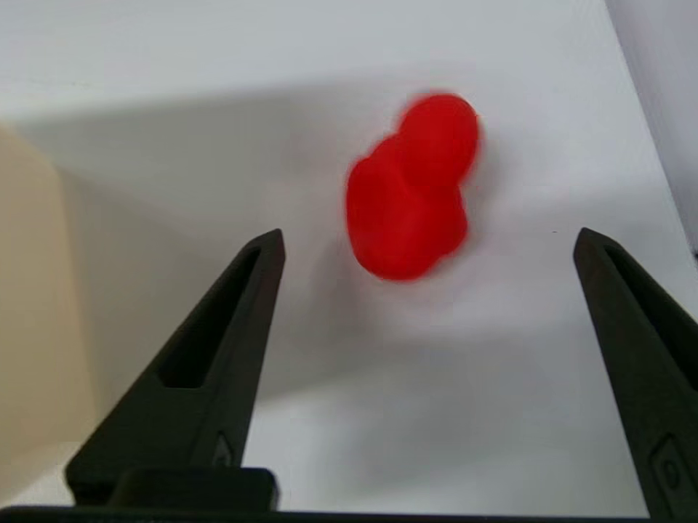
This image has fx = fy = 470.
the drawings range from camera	No drawings in this image
